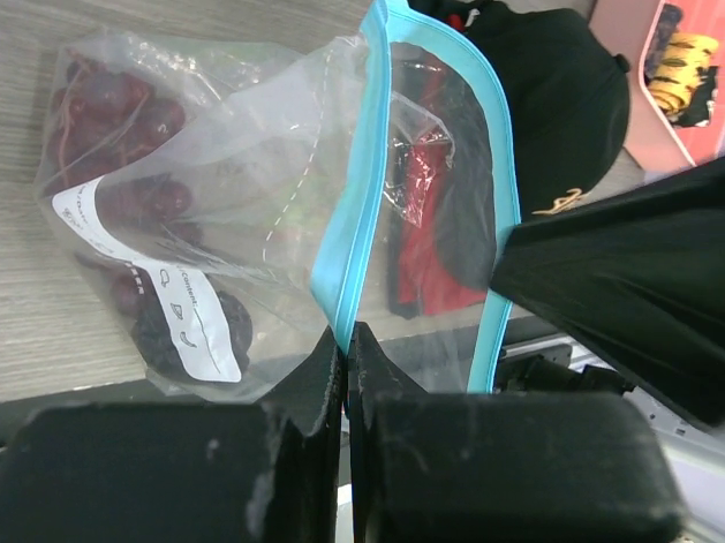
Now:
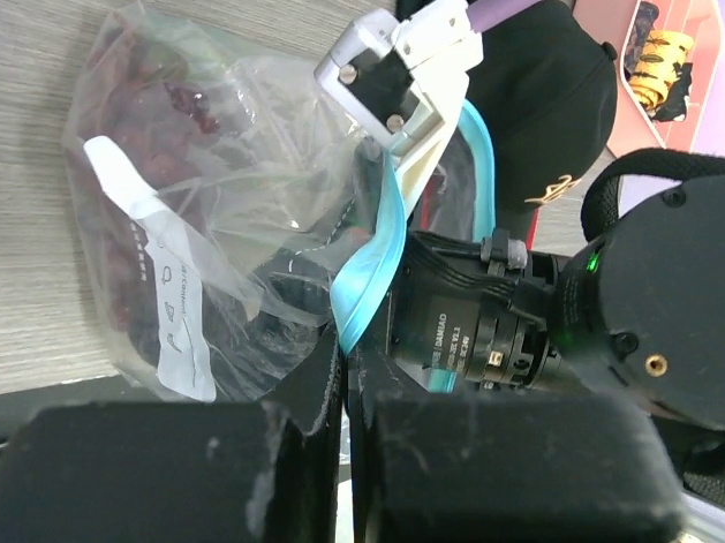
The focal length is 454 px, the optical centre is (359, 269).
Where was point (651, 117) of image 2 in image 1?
[673, 122]
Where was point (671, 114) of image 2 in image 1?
[693, 120]
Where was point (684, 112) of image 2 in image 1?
[707, 117]
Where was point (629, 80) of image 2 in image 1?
[649, 85]
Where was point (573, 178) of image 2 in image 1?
[583, 191]
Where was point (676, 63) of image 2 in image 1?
[699, 68]
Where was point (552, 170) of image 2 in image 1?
[561, 182]
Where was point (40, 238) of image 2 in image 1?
[52, 252]
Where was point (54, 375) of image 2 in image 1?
[65, 382]
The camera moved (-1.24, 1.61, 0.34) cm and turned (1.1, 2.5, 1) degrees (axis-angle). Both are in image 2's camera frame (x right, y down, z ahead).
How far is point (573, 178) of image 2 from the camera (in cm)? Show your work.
In image 1: (583, 191)
Lens distortion: small
Corrected for the turn = (583, 191) rotated by (-1.1, -2.5, -1) degrees = (557, 198)
Disparity in y = 198 − 178 = 20 px
Pixels from centre = 198 − 269 = -71 px
Depth = (focal length × move down − pixels from centre × move ahead) ÷ disparity = (454 × 1.61 − (-71) × 0.34) ÷ 20 = (730.94 − (-24.14)) ÷ 20 = 755.08 ÷ 20 = 37.8 cm
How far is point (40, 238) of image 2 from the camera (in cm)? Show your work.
In image 1: (52, 252)
Lens distortion: small
Corrected for the turn = (52, 252) rotated by (-1.1, -2.5, -1) degrees = (22, 266)
Disparity in y = 266 − 238 = 28 px
Pixels from centre = 266 − 269 = -3 px
Depth = (focal length × move down − pixels from centre × move ahead) ÷ disparity = (454 × 1.61 − (-3) × 0.34) ÷ 28 = (730.94 − (-1.02)) ÷ 28 = 731.96 ÷ 28 = 26.1 cm
